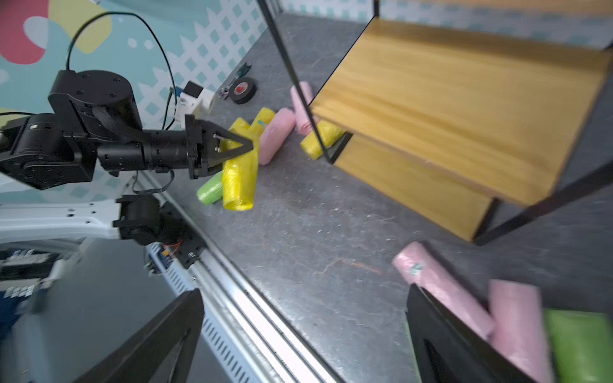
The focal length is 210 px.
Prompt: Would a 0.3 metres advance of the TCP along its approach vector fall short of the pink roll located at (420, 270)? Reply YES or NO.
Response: NO

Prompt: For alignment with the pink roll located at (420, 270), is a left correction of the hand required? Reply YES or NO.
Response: NO

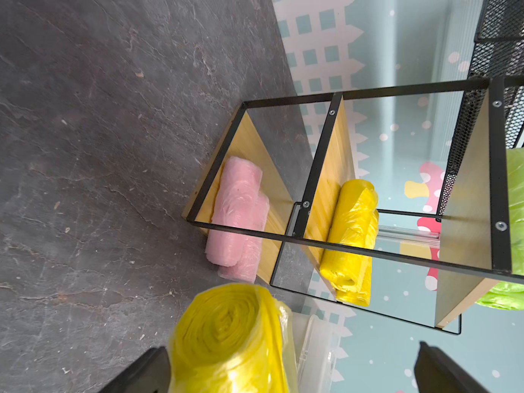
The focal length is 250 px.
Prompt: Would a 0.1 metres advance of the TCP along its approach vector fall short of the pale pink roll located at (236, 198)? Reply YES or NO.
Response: YES

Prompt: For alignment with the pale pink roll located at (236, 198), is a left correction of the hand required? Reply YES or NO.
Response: YES

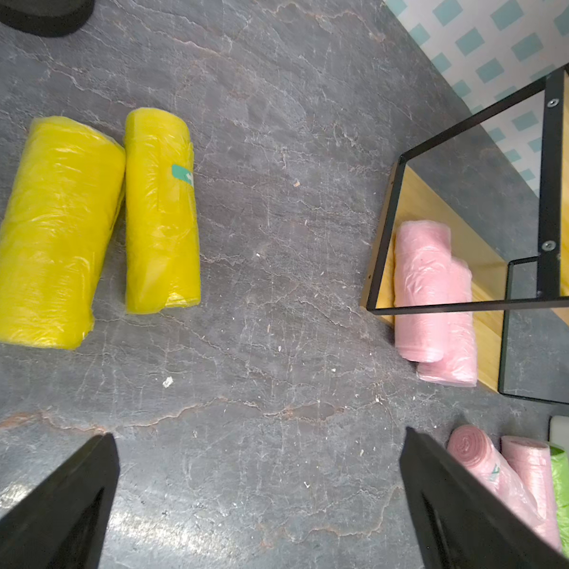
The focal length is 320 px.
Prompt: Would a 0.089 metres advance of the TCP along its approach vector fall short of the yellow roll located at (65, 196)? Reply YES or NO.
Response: YES

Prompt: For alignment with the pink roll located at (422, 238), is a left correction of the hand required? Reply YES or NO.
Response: NO

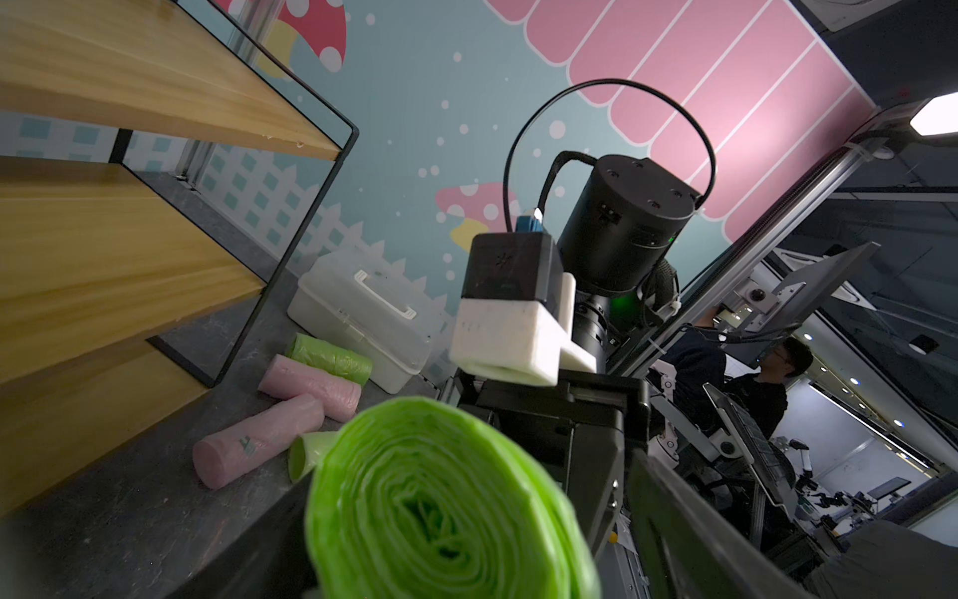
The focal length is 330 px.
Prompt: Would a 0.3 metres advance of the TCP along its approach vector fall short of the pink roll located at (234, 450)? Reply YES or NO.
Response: NO

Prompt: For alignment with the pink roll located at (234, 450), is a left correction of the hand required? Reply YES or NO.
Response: YES

